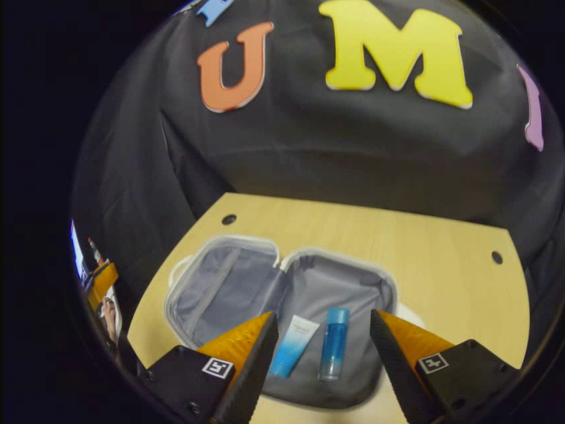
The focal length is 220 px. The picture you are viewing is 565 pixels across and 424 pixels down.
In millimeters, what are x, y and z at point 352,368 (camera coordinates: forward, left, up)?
(239, -97, -270)

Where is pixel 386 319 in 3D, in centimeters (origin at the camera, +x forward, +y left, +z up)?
(11.6, -6.7, -8.0)

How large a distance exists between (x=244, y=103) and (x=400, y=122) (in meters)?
0.41

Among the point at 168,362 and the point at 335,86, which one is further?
the point at 335,86

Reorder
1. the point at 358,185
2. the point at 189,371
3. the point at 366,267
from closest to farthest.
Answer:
the point at 189,371
the point at 366,267
the point at 358,185

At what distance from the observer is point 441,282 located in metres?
0.34

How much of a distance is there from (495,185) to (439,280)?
0.37 meters

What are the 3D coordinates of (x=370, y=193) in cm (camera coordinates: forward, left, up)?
(59.3, -25.1, 6.8)

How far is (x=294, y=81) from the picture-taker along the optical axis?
45.6 centimetres

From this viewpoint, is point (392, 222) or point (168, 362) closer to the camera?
point (168, 362)

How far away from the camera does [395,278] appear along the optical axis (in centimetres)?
37.8

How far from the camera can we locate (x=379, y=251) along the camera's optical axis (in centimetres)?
44.9

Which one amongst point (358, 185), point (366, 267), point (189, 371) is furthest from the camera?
point (358, 185)

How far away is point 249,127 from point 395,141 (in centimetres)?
39.3

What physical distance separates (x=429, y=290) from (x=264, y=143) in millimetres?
571

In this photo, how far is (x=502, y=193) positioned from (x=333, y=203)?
53.1 centimetres

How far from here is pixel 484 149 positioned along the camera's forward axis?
35.5cm

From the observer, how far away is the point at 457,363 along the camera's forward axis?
0.05 meters

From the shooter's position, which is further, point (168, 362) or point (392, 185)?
point (392, 185)

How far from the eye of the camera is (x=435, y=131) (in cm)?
40.8

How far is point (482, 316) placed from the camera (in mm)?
235

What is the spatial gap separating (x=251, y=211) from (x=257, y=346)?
58.6 cm

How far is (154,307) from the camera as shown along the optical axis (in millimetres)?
420
